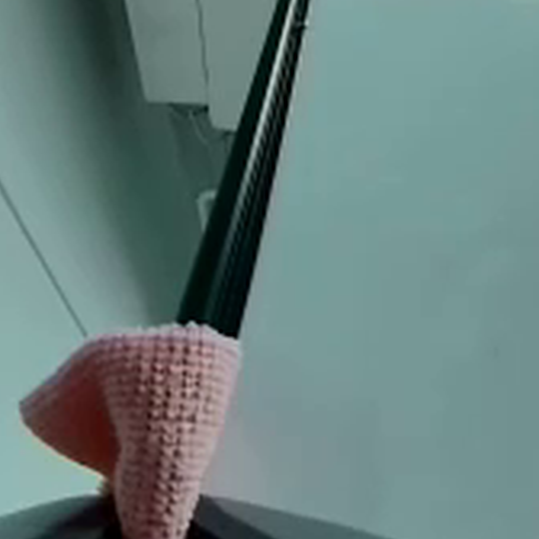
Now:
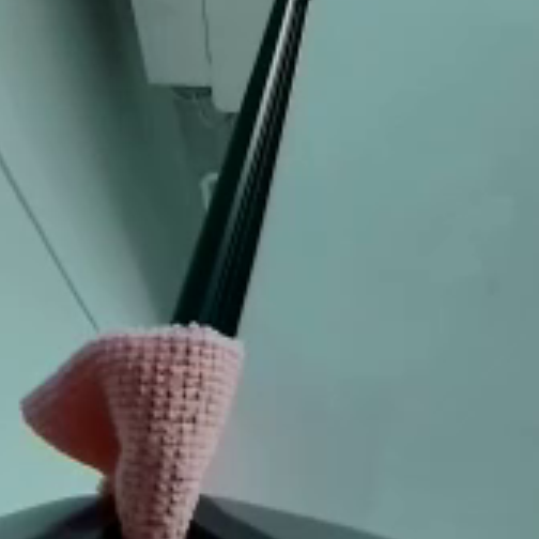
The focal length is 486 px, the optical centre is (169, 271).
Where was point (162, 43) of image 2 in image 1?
[159, 61]
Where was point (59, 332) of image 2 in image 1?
[54, 346]
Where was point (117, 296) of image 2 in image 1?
[113, 312]
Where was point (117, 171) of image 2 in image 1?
[113, 188]
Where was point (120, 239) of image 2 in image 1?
[116, 256]
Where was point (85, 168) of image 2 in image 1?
[80, 185]
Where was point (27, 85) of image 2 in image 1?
[23, 102]
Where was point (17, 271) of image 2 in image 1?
[12, 289]
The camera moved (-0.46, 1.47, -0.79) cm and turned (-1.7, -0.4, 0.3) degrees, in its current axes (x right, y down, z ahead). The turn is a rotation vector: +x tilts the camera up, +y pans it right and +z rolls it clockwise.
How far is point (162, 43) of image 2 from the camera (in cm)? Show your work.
Match in image 1: (159, 61)
Lens distortion: too large to triangulate
Depth ≈ 163.7 cm
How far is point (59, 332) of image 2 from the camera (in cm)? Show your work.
Match in image 1: (54, 346)
Lens distortion: small
Corrected for the turn = (54, 346) rotated by (1.7, 0.4, -0.3) degrees = (58, 332)
Parallax in x = 58 - 59 = -1 px, too small to triangulate
Depth ≈ 177.8 cm
